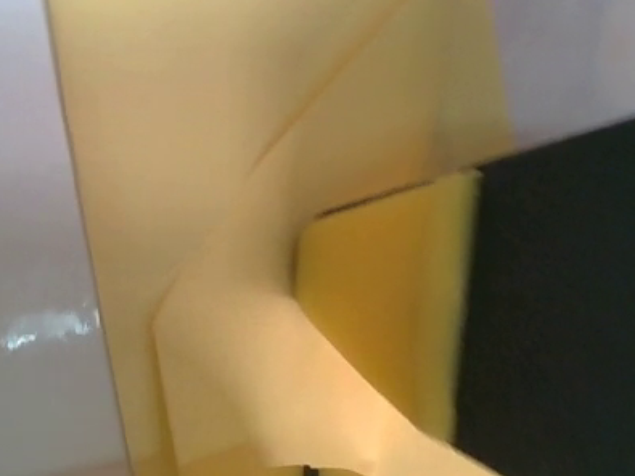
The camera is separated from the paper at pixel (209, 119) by 10.5 cm.
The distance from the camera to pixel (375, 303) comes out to 9.0 cm.
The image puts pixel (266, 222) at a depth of 10.9 cm.
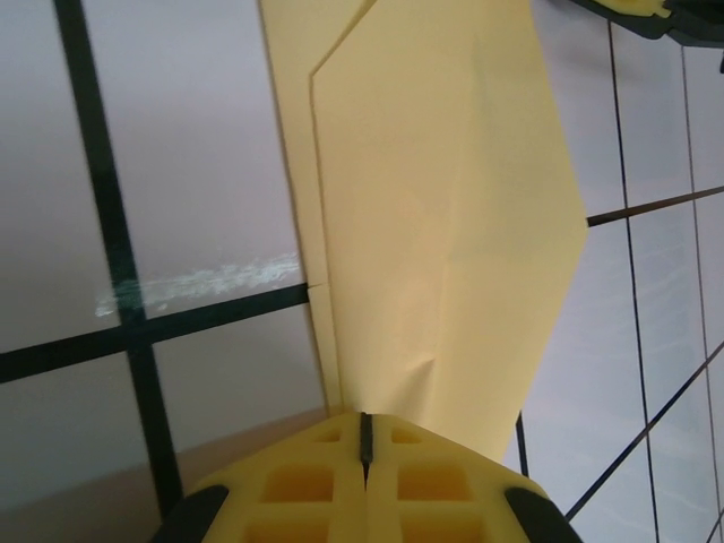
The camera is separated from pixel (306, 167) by 9.1 cm.
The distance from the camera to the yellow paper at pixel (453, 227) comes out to 11.8 cm.
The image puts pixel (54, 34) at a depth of 6.5 cm.
